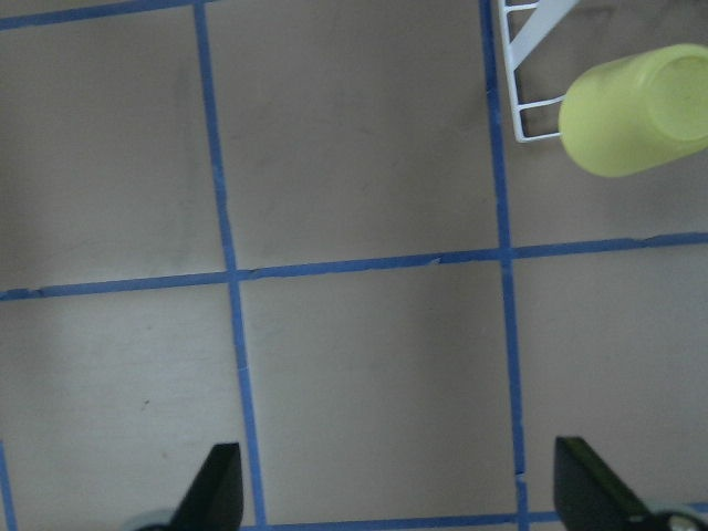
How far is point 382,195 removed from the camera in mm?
453

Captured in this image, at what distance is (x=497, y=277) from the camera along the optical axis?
0.46m

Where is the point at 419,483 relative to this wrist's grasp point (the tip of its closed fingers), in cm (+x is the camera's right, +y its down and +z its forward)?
(4.8, 14.8, 32.4)

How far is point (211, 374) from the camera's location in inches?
18.87

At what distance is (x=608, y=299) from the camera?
45.6 centimetres

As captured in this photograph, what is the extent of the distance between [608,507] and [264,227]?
1.262ft

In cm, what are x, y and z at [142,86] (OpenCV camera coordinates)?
(-18.7, -15.7, 45.0)

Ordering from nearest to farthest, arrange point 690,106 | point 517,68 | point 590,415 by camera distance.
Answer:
1. point 690,106
2. point 517,68
3. point 590,415

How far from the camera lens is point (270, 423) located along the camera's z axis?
483 mm

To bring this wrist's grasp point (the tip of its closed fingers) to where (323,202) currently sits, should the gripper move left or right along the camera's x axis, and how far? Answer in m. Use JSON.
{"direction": "left", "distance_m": 0.041}

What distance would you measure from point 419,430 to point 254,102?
1.089 feet

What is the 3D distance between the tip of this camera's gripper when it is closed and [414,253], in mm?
308

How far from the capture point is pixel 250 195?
1.502ft

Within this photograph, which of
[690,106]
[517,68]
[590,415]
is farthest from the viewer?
[590,415]

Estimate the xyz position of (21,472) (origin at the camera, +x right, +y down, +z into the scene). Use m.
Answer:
(-0.326, 0.202, 0.498)

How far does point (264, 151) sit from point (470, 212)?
189mm

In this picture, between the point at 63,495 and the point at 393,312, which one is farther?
the point at 63,495

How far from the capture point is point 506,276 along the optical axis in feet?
1.50

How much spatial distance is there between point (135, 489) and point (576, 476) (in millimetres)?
483

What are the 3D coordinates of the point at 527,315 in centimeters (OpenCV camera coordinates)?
(15.3, 4.5, 46.1)

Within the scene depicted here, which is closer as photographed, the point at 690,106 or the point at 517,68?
the point at 690,106

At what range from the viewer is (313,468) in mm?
486

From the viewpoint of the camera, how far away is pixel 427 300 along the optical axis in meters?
0.46

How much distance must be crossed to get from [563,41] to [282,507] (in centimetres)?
49.0

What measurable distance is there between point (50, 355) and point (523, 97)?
0.49m

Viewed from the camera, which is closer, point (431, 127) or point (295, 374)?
point (431, 127)

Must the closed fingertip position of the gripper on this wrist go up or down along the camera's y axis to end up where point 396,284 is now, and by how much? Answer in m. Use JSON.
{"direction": "up", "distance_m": 0.040}
